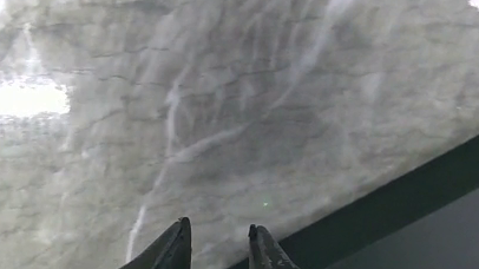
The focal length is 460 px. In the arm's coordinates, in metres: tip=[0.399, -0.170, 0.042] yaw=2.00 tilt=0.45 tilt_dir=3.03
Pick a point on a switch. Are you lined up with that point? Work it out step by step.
Switch: at (452, 235)
Where the gripper would land: (204, 189)
Offset right in the image ≈ 0.092 m
Offset up in the image ≈ -0.017 m
Image right, in the arm's axes = (cos(yaw), sin(yaw)) = (cos(2.00), sin(2.00)) = (-0.416, 0.909)
Image up, in the arm's axes = (-sin(yaw), cos(yaw)) = (-0.909, -0.416)
Move = offset right · image right + offset up · image up = 0.092 · (-0.416, 0.909) + (-0.017) · (-0.909, -0.416) = (-0.023, 0.091) m
New position = tip + move = (0.399, -0.170) + (-0.023, 0.091) = (0.376, -0.079) m
Length of the move = √((-0.023)² + 0.091²) = 0.094 m
Lined up (within 0.02 m)? 0.094 ≥ 0.02, so no
